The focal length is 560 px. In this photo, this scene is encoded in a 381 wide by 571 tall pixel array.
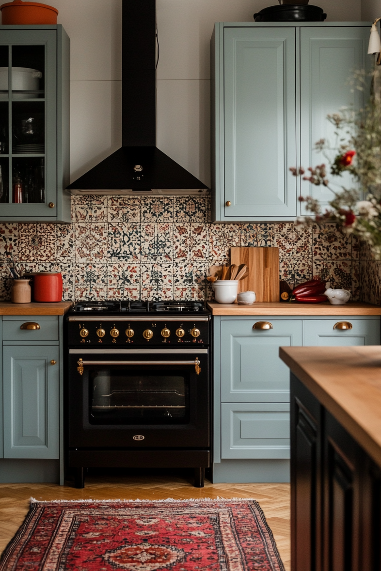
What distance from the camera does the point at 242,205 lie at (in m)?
3.23

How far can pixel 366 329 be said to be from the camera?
3.07 metres

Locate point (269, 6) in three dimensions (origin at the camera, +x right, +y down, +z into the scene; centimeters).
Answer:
(50, -178, 353)

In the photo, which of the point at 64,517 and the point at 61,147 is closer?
the point at 64,517

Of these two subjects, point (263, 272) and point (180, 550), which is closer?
point (180, 550)

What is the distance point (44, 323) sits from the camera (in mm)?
3058

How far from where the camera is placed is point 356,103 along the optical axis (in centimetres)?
320

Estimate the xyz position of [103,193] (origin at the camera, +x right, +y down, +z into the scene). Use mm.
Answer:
(-537, -570, 3462)

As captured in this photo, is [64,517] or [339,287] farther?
[339,287]

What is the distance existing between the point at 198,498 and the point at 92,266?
1550mm

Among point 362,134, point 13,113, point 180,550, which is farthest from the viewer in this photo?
point 13,113

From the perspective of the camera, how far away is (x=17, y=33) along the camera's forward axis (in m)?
3.19

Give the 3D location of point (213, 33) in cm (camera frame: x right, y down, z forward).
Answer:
(14, -152, 335)

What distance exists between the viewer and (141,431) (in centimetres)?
303

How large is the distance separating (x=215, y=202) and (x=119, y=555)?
189cm

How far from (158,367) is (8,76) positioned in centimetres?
188

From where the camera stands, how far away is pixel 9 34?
3192 millimetres

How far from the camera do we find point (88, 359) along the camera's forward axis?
3033mm

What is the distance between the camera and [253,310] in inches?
119

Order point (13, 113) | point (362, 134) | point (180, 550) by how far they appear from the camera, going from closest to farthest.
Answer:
point (362, 134) → point (180, 550) → point (13, 113)

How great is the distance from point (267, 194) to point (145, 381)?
127cm

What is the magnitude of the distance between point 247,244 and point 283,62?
1.11 m

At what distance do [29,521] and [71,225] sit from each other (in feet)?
5.77
